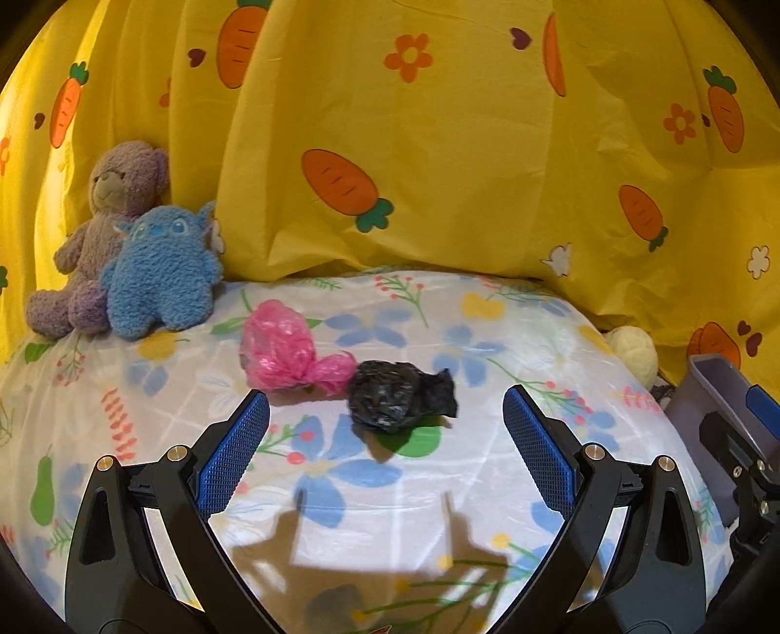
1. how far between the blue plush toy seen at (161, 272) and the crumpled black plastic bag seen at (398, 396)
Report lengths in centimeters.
approx 33.5cm
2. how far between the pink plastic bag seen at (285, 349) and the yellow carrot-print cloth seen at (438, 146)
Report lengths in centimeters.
approx 31.5cm
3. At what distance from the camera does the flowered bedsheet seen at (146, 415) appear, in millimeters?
Its depth is about 207mm.
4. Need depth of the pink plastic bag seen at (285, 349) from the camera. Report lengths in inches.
Close to 9.0in.
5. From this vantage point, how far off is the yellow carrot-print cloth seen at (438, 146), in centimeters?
34.7cm from the camera.
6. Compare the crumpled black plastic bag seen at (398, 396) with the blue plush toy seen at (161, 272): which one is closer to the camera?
Going with the crumpled black plastic bag.
